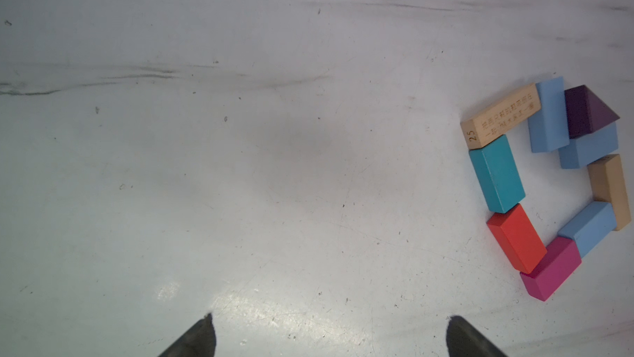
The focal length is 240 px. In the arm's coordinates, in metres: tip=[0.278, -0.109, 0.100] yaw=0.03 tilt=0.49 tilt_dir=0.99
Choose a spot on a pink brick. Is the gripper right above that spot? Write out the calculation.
Pink brick: at (560, 260)
Where the gripper would land: (286, 255)
Offset right in the image ≈ 0.264 m
Offset up in the image ≈ -0.024 m
Image right, in the arm's axes = (cos(yaw), sin(yaw)) = (cos(0.03), sin(0.03)) = (1.000, 0.030)
Image up, in the arm's axes = (-sin(yaw), cos(yaw)) = (-0.030, 1.000)
Move = offset right * image right + offset up * image up = 0.264 * (1.000, 0.030) + (-0.024) * (-0.030, 1.000) = (0.265, -0.016) m
Goal = tip + move = (0.278, -0.109) + (0.265, -0.016) = (0.543, -0.125) m
Length of the move = sqrt(0.265^2 + (-0.016)^2) = 0.265 m
Lined up (within 0.02 m)? 0.265 >= 0.02, so no
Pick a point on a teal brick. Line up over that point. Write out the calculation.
Teal brick: at (493, 161)
Where the gripper would land: (286, 255)
Offset right in the image ≈ 0.175 m
Offset up in the image ≈ 0.066 m
Image right, in the arm's axes = (cos(yaw), sin(yaw)) = (cos(0.03), sin(0.03)) = (1.000, 0.030)
Image up, in the arm's axes = (-sin(yaw), cos(yaw)) = (-0.030, 1.000)
Move = offset right * image right + offset up * image up = 0.175 * (1.000, 0.030) + 0.066 * (-0.030, 1.000) = (0.173, 0.071) m
Goal = tip + move = (0.278, -0.109) + (0.173, 0.071) = (0.451, -0.038) m
Length of the move = sqrt(0.173^2 + 0.071^2) = 0.187 m
Already lined up (within 0.02 m)? 0.187 >= 0.02, so no
